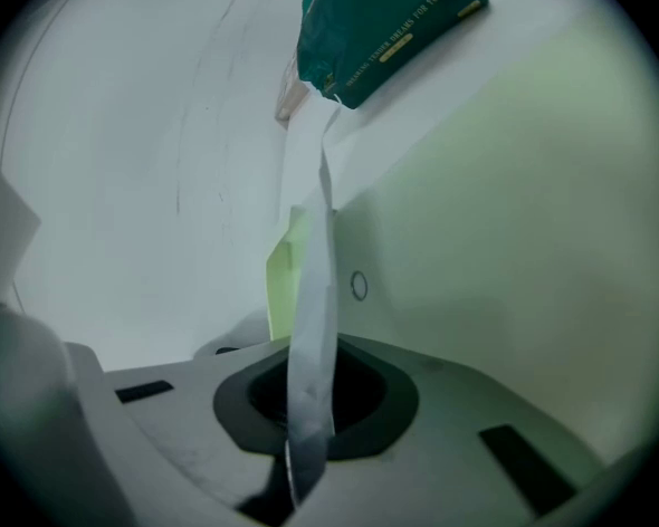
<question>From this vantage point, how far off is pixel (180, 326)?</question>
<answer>48.0 centimetres</answer>
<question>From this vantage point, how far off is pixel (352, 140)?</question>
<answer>16.7 centimetres</answer>
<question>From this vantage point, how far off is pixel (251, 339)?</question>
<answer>63.3 centimetres</answer>
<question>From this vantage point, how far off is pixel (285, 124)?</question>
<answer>43.7 centimetres</answer>
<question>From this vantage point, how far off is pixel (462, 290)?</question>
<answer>9.0 centimetres</answer>
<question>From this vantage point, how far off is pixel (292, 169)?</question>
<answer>37.5 centimetres</answer>
